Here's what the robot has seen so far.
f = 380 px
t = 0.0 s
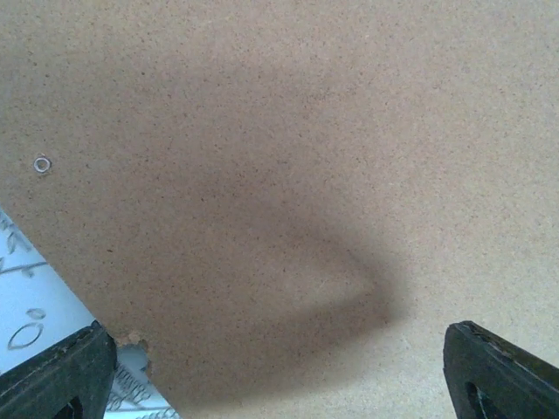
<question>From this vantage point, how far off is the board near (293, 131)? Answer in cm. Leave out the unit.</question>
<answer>10.8</answer>
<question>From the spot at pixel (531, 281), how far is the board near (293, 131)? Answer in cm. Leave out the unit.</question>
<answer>9.5</answer>
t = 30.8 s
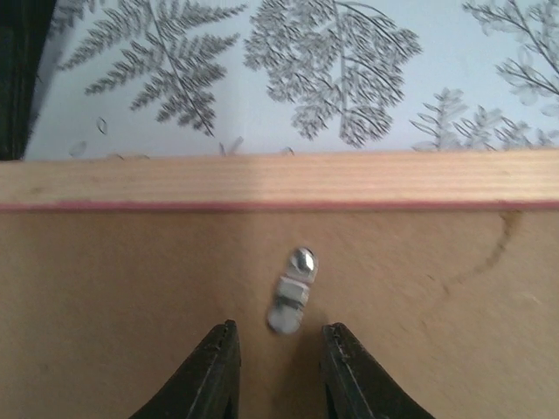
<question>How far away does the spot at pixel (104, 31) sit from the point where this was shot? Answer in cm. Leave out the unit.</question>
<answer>14.7</answer>
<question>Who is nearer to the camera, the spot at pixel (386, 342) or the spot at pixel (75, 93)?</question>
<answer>spot at pixel (386, 342)</answer>
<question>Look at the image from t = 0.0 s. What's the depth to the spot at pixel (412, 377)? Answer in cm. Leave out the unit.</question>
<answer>12.0</answer>
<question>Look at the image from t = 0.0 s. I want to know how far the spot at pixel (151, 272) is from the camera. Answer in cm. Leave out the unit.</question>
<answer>10.1</answer>
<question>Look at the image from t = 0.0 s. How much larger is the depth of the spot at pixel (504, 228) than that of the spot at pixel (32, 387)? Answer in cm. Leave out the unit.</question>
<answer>6.1</answer>
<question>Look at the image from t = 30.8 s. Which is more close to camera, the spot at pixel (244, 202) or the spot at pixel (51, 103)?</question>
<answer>spot at pixel (244, 202)</answer>
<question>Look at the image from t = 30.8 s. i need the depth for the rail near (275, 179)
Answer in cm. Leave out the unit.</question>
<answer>12.1</answer>
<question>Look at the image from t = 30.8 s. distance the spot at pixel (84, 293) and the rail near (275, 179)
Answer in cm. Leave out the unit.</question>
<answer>6.8</answer>
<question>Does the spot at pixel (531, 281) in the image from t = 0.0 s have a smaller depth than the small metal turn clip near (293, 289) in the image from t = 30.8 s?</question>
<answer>no</answer>
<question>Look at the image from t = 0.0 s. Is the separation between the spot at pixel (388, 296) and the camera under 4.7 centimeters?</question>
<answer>no</answer>
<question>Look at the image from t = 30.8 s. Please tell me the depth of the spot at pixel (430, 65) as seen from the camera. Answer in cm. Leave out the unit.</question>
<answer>12.7</answer>
